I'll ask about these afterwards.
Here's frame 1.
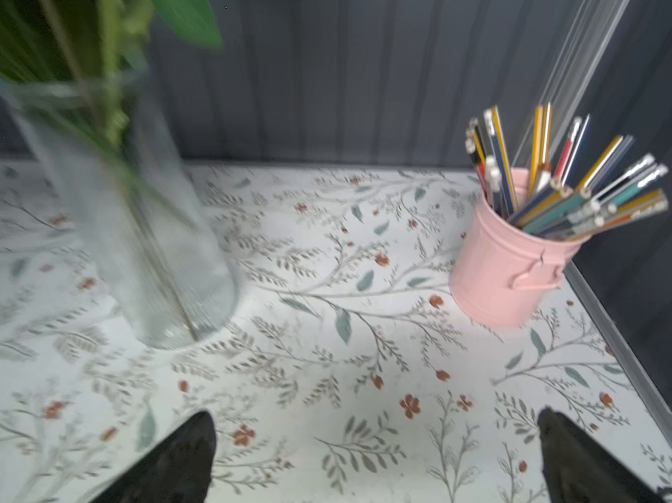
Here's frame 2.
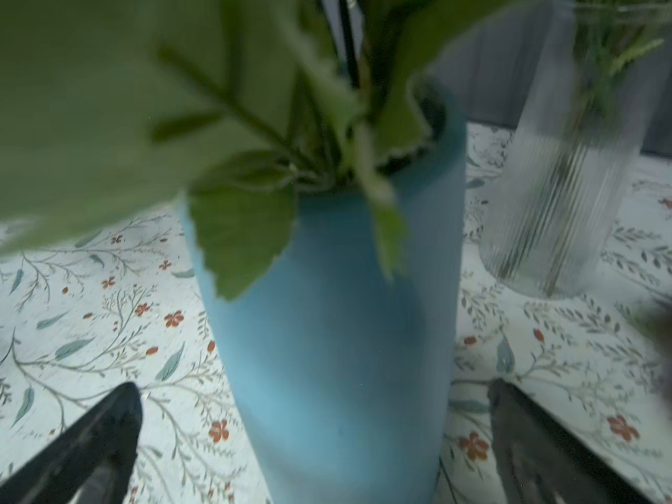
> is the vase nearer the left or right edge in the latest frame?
right
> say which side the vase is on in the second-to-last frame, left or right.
left
